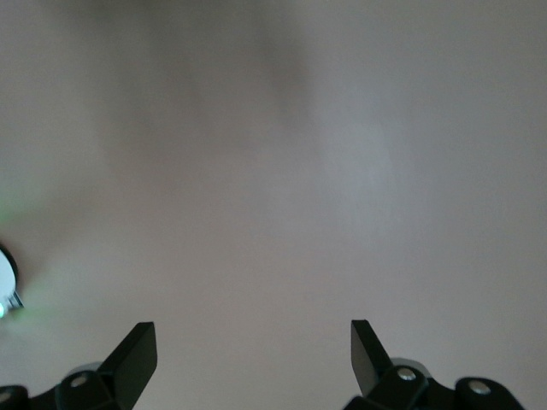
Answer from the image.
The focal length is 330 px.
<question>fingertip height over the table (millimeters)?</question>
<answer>The tips are 315mm up.</answer>
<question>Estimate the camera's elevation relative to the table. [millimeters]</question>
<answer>The camera is at 445mm.</answer>
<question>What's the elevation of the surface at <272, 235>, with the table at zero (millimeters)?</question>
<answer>It's 0mm up.</answer>
